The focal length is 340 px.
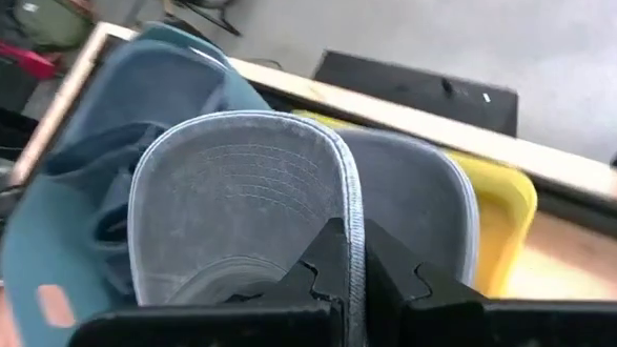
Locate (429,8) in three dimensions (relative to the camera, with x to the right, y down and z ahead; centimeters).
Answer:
(48.9, -66.5, 135.0)

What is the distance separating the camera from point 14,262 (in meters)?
0.326

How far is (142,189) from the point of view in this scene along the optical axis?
162 millimetres

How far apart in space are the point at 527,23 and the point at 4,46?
3.559m

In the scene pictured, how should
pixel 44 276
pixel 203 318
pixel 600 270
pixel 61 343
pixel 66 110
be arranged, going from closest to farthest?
1. pixel 203 318
2. pixel 600 270
3. pixel 61 343
4. pixel 44 276
5. pixel 66 110

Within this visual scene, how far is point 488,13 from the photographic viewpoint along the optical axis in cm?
122.0

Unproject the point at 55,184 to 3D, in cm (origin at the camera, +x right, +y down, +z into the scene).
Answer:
(-24.1, 1.1, 33.0)

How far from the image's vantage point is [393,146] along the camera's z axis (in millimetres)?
216

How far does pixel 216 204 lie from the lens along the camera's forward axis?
0.561 feet

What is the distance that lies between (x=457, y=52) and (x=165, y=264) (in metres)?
1.325

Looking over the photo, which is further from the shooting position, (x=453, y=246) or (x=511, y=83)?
(x=511, y=83)

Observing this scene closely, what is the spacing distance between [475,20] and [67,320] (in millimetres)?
1431

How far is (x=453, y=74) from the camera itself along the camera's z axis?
47.61 inches

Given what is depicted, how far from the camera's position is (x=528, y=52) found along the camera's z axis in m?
1.107

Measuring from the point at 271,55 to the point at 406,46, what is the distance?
69.1cm

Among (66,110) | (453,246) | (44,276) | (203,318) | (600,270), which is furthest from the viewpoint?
(66,110)

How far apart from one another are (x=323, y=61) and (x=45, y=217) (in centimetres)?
67.7

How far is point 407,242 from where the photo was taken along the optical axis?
200 millimetres

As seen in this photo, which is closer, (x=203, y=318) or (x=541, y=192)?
(x=203, y=318)

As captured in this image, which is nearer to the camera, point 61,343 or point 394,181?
point 394,181

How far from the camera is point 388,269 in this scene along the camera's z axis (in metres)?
0.070

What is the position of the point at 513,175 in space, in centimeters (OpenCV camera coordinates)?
(11.5, 0.1, 18.7)

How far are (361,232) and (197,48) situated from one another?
0.272m
